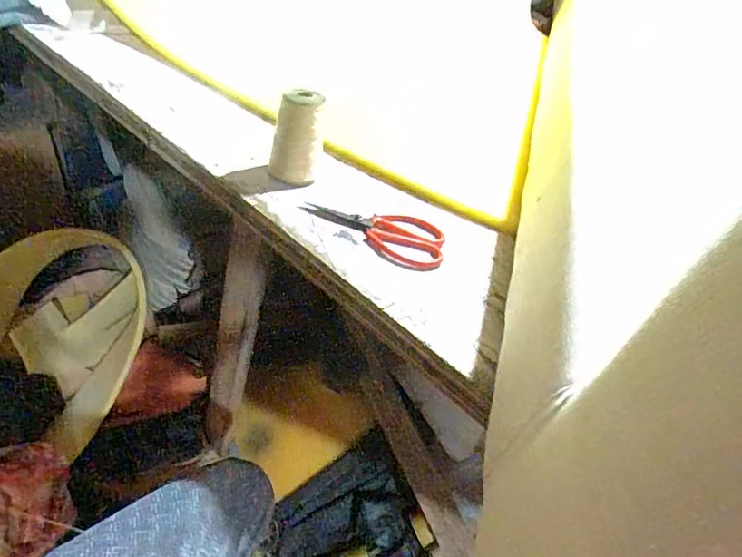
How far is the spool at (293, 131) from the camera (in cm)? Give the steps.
Edges: (308, 89), (289, 185)
Actual span ~ 12.8 cm
Apparent span = sqrt((308 - 289)**2 + (185 - 89)**2) = 98 px
Focal length ~ 510 px
Distance from the camera = focal length * actual span / apparent span = 510 * 12.8 / 98 = 66.6 cm
